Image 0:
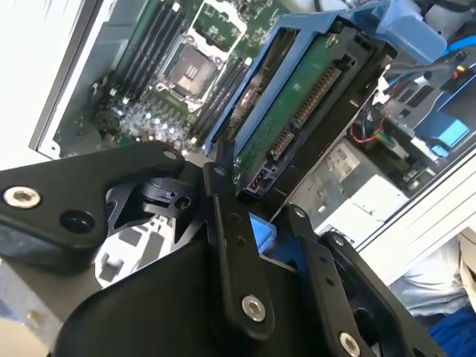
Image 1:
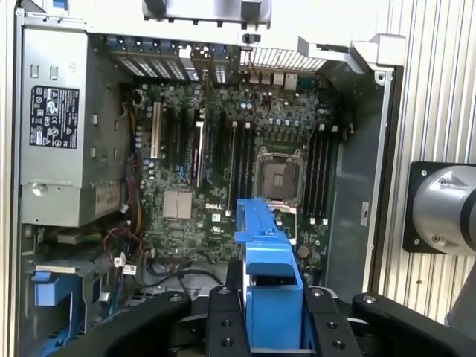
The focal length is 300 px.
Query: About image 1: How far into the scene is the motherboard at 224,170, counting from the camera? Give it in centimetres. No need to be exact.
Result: about 47 cm
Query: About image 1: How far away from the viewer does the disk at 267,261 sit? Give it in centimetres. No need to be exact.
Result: about 12 cm
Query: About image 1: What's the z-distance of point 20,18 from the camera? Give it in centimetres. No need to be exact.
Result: about 30 cm
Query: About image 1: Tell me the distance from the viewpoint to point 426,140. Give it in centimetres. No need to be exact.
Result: about 51 cm
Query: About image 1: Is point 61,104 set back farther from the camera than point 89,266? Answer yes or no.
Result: no
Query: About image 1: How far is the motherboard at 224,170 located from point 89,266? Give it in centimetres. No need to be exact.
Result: about 23 cm
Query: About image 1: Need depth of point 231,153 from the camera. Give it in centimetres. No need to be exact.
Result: about 47 cm
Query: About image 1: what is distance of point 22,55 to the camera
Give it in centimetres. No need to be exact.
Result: about 31 cm
